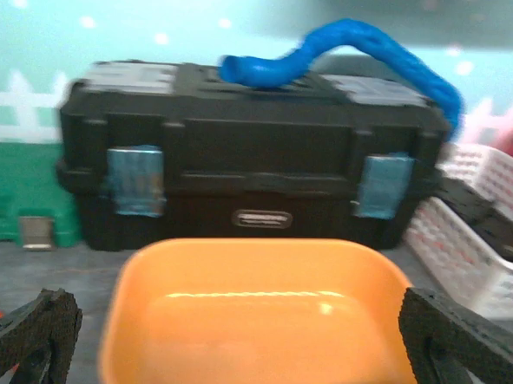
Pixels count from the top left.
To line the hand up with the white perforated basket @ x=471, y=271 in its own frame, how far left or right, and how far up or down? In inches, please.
right: 9.0 / down: 5.3
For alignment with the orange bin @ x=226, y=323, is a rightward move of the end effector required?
Nope
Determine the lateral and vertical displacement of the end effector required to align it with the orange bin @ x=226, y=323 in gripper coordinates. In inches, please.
left: 0.6 / down: 6.8
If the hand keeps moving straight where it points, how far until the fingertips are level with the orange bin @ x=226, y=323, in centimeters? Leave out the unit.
17.1
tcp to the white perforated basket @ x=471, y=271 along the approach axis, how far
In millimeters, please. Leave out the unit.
204
